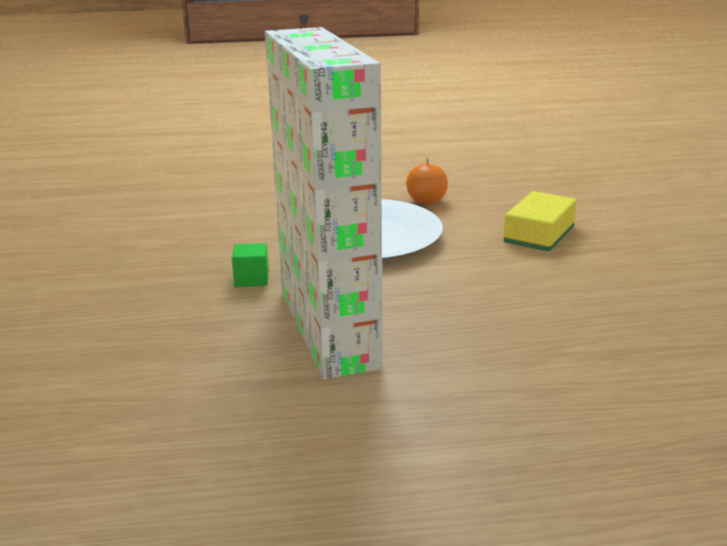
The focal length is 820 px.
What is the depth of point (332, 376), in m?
0.788
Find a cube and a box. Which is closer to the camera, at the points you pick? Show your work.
Cube: at (250, 264), depth ~ 95.6 cm
Box: at (329, 194), depth ~ 70.8 cm
Comparison: 70.8 < 95.6
Closer to the camera: box
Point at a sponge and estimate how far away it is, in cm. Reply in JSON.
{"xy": [539, 220], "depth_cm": 103.6}
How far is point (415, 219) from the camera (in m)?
1.122
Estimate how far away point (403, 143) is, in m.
1.476
